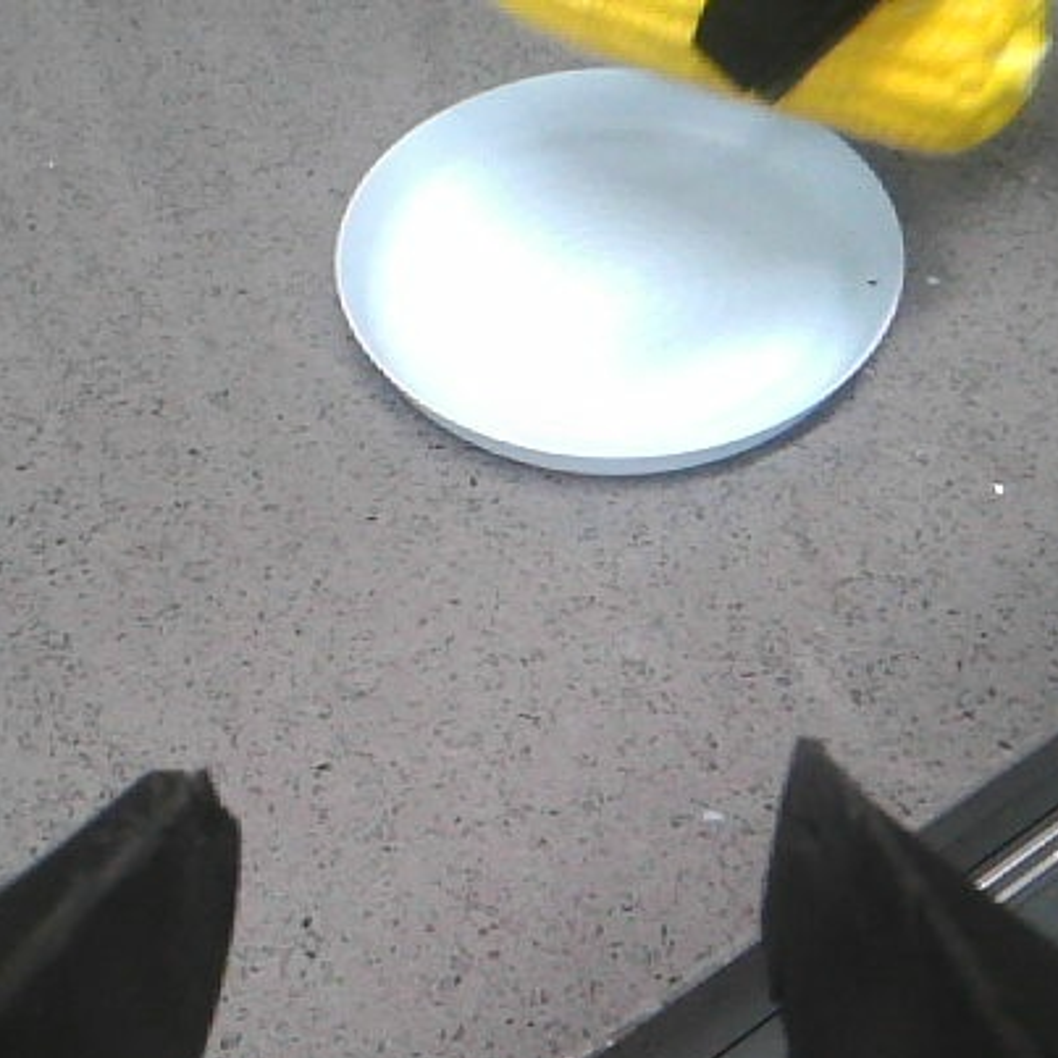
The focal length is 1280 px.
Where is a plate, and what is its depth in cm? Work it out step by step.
Position in the image: (618, 274)
Endpoints: (351, 200), (873, 350)
Size in the image = √((873 − 351)² + (350 − 200)²) = 543 px
True size ≈ 17.8 cm
Depth = focal length × true size / size in the image = 1280 × 17.8 / 543 = 42.0 cm
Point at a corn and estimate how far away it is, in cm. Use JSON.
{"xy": [928, 77], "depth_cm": 31.5}
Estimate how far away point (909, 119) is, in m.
0.322
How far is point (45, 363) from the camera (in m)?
0.426
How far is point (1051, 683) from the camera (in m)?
0.340
